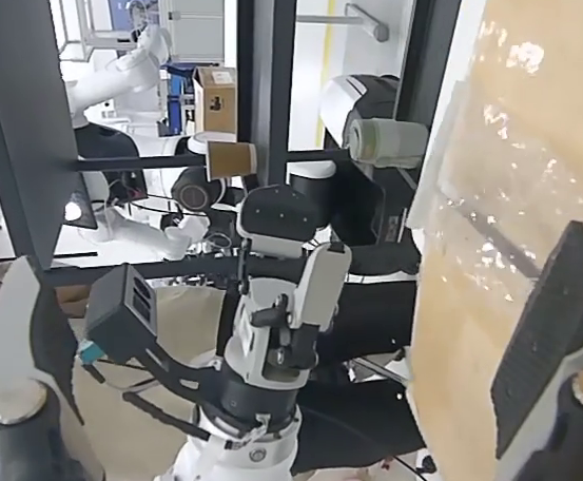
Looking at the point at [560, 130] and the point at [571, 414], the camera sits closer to the point at [571, 414].
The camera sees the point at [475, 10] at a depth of 0.415 m.
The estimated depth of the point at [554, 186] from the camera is 0.117 m.
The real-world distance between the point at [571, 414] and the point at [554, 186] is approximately 0.064 m.
